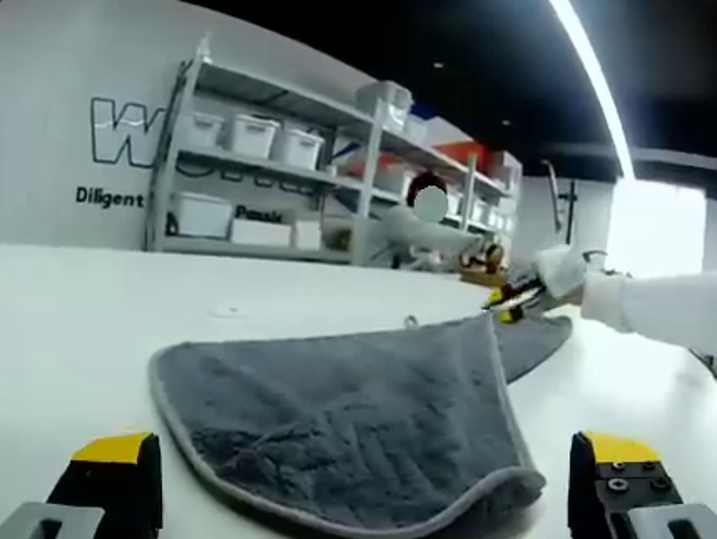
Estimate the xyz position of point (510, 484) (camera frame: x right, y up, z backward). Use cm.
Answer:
(7.1, -9.9, -13.2)

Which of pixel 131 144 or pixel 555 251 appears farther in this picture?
pixel 131 144

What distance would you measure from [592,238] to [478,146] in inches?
103.60

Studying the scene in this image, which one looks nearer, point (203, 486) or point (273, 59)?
point (203, 486)

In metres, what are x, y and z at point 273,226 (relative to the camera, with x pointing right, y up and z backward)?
(-0.627, 0.316, -2.555)

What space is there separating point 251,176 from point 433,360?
8.965 ft

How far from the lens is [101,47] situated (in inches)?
64.90

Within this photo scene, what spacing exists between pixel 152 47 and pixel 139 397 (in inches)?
111.90

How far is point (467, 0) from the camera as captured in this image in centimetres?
205.0

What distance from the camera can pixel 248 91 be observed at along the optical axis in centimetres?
227.0

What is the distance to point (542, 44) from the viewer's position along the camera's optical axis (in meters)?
2.368

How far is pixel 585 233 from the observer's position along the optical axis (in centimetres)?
536.5

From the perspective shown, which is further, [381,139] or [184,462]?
[381,139]

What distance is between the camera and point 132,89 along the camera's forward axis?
1.934 m

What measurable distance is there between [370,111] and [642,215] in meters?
5.018

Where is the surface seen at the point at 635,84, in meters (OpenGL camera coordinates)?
(2.868, 1.967, -2.461)

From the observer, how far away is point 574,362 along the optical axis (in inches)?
15.77

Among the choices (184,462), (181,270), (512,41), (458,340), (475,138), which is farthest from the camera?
(475,138)

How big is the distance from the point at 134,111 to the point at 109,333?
2513mm

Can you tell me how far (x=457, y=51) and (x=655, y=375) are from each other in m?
3.374

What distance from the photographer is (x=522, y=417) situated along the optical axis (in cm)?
23.4

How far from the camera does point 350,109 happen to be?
255.9cm

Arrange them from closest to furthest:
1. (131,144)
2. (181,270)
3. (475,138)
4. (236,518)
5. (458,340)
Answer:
(236,518) → (458,340) → (181,270) → (131,144) → (475,138)
